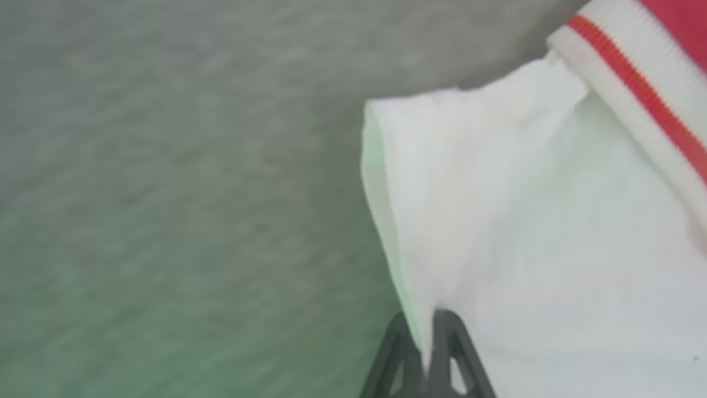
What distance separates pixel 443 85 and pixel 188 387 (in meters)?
0.08

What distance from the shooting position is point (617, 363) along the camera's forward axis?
107mm

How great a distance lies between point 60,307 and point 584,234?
0.334 feet

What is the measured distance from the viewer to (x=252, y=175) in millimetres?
105

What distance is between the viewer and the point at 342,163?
10.6cm

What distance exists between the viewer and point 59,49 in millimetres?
104

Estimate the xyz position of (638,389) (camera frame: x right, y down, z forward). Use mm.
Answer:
(63, 43, 108)

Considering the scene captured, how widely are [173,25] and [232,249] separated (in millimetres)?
43

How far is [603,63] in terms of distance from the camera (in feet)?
0.35

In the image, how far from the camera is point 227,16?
0.11 meters

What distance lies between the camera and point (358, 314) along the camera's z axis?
105 millimetres

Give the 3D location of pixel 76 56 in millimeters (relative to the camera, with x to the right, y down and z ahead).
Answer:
(-49, -25, 104)

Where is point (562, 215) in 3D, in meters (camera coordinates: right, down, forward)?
(0.044, 0.003, 0.106)

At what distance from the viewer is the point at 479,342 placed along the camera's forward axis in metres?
0.10

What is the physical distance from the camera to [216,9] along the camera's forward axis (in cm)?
10.7

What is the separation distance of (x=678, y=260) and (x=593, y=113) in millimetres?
39

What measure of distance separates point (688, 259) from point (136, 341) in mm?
117

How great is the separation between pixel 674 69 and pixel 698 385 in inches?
2.89
